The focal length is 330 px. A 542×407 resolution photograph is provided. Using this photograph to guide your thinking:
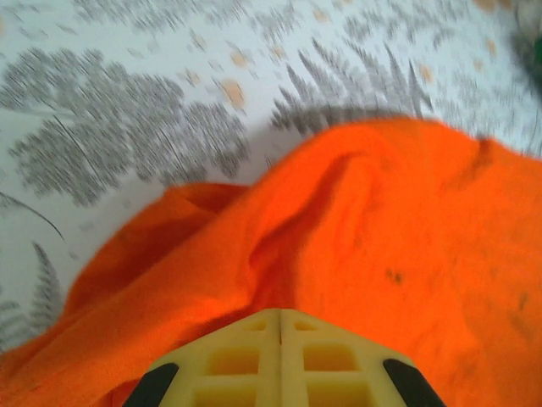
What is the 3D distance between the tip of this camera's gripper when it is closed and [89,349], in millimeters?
83

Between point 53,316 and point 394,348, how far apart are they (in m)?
0.185

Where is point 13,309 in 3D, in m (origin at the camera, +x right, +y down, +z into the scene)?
(-0.114, 0.046, 0.142)

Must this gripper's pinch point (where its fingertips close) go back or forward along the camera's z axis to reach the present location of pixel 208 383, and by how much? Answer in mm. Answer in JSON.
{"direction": "back", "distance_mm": 36}

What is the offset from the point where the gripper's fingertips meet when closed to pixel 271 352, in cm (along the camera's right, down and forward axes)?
(-0.2, -0.4, -2.7)

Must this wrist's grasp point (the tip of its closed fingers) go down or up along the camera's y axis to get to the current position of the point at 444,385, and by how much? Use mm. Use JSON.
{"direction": "down", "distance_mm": 81}

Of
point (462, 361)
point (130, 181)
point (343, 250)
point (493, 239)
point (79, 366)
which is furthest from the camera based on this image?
point (493, 239)

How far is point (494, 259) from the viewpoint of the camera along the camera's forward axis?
255mm

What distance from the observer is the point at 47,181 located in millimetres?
160

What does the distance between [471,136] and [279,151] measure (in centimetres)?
18.1

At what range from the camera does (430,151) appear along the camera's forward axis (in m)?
0.247

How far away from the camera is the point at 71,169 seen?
16.6 centimetres

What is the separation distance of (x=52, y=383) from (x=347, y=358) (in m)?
0.115

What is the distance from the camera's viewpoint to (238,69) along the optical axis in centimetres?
21.9

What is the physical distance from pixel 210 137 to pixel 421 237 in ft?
0.515

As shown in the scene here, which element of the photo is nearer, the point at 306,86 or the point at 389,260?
the point at 389,260

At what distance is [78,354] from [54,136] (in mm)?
107

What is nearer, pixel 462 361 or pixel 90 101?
pixel 90 101

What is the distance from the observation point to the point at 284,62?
23.5 centimetres

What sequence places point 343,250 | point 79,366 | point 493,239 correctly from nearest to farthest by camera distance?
1. point 79,366
2. point 343,250
3. point 493,239

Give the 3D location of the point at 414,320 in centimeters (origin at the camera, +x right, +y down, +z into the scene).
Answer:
(9.0, 7.4, 21.0)

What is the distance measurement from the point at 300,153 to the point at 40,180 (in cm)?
13.3

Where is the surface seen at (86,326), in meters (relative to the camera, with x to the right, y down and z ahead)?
(-0.075, 0.049, 0.131)

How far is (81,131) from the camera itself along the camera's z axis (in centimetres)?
17.3

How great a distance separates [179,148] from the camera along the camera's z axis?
18.9 cm

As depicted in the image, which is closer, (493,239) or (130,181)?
(130,181)

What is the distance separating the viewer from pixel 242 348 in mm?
71
